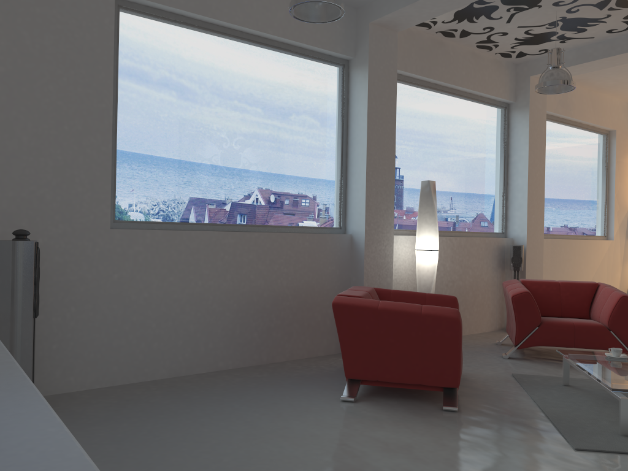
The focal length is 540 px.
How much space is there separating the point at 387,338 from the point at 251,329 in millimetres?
1459

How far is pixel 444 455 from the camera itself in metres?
2.97

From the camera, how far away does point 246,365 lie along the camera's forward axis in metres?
4.85

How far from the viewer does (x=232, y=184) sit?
4.88 m

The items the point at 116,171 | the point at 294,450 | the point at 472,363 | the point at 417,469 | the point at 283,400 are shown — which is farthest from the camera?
the point at 472,363

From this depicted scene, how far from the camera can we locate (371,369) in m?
3.95

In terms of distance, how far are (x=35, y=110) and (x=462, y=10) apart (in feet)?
13.5

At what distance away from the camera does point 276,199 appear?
5.16 meters

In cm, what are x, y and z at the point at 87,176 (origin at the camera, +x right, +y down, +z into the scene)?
(-168, -44, 403)

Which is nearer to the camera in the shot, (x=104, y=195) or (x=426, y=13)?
(x=104, y=195)

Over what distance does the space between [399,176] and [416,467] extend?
12.6 feet

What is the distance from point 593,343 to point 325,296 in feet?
8.45

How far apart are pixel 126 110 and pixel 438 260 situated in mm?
3802

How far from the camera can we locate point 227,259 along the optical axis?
4722 millimetres

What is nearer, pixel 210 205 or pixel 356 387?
pixel 356 387

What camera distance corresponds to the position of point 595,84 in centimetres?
804

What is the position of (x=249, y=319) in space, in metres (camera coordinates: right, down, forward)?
(-0.57, 0.75, 4.86)

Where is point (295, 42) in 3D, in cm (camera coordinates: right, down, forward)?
(-17, -182, 514)

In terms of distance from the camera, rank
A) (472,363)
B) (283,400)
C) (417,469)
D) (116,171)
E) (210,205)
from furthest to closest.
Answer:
1. (472,363)
2. (210,205)
3. (116,171)
4. (283,400)
5. (417,469)

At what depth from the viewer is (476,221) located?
274 inches

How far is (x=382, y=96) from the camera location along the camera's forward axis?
5.51m

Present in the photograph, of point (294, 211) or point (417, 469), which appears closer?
point (417, 469)

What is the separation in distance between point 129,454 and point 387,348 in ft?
6.11
